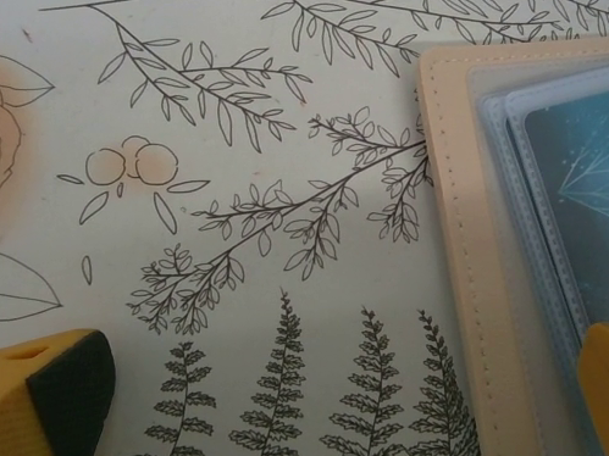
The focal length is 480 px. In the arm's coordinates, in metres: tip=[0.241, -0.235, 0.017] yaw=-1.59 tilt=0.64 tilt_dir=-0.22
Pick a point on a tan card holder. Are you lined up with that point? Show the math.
Tan card holder: at (452, 245)
Spot straight below the gripper: (337, 342)
Offset right in the picture ≈ 0.025 m
Offset up in the picture ≈ 0.020 m
Picture right, in the arm's axes = (cos(yaw), sin(yaw)) = (cos(-1.59), sin(-1.59)) = (-0.019, -1.000)
Picture up, in the arm's axes = (-sin(yaw), cos(yaw)) = (1.000, -0.019)
Move = offset right × picture right + offset up × picture up = 0.025 × (-0.019, -1.000) + 0.020 × (1.000, -0.019) = (0.020, -0.025) m
New position = tip + move = (0.241, -0.235) + (0.020, -0.025) = (0.261, -0.260) m
Length of the move = √(0.020² + (-0.025)²) = 0.032 m
Lined up (within 0.02 m)? 0.032 ≥ 0.02, so no
